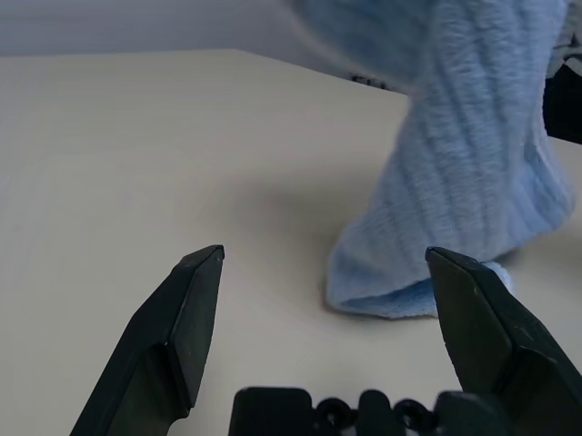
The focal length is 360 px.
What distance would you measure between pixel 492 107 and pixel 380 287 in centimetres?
10.9

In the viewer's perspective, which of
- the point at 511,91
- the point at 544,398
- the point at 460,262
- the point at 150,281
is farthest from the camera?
the point at 150,281

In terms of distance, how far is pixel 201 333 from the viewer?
0.316 ft

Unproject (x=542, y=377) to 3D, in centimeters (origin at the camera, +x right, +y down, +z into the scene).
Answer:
(5.0, 3.1, 7.1)

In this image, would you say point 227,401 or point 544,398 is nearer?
point 544,398

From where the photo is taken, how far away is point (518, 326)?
0.08 metres

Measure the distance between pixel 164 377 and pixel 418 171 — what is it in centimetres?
14.4

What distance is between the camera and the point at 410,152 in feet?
0.57

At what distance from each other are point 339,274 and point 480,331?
13.9 cm

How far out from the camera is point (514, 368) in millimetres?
74

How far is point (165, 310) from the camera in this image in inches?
3.24

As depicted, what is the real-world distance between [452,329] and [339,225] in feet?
0.75

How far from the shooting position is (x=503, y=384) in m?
0.08

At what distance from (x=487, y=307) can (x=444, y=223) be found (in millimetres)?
106

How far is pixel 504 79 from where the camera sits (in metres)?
0.16

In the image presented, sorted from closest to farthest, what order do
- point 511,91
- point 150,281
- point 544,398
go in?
1. point 544,398
2. point 511,91
3. point 150,281

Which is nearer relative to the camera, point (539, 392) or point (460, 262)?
point (539, 392)

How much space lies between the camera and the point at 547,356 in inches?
2.78

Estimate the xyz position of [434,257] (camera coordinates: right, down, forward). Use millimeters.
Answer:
(46, 12, 115)

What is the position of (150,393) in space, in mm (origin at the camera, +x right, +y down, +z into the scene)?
(-29, 36, 73)

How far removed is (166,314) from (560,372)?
0.263ft

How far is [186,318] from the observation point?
0.279 ft

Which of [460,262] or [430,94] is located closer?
[460,262]
